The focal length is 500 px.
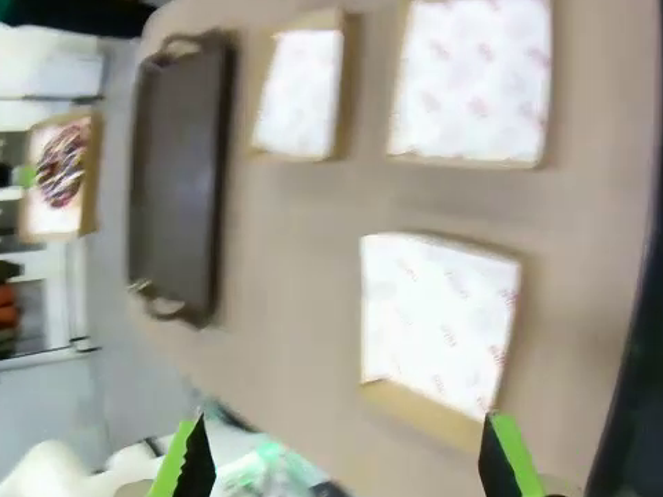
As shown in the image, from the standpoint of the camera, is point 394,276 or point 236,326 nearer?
point 394,276

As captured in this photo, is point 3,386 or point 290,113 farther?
point 3,386

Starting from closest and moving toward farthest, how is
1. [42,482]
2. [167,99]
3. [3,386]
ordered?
[42,482]
[167,99]
[3,386]

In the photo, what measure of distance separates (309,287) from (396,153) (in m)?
0.178

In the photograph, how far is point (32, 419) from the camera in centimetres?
345.2

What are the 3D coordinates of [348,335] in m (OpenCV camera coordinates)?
(0.016, 0.082, 0.469)

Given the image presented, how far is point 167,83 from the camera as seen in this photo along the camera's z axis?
2.406 ft

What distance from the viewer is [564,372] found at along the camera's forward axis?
31.6cm

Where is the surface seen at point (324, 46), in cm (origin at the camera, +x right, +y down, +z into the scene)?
(-0.7, -19.9, 46.3)

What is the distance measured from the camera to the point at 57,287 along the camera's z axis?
3626mm

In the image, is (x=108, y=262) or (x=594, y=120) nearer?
(x=594, y=120)

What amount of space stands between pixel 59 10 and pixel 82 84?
1.591 m

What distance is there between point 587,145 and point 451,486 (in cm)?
29.5

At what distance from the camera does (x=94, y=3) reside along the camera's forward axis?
2374mm

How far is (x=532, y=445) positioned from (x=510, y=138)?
0.745 feet

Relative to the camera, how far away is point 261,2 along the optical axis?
55.6cm

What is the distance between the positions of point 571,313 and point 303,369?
0.962 ft

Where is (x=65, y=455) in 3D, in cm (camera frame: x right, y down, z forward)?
(-41.8, 31.4, 65.5)

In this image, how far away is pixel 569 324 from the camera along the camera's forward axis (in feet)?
1.028

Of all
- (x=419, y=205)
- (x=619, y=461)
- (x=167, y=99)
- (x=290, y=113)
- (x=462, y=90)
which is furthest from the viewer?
(x=167, y=99)

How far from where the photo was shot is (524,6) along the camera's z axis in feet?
1.050

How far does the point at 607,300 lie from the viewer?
294 millimetres

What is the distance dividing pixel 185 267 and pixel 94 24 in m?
2.483
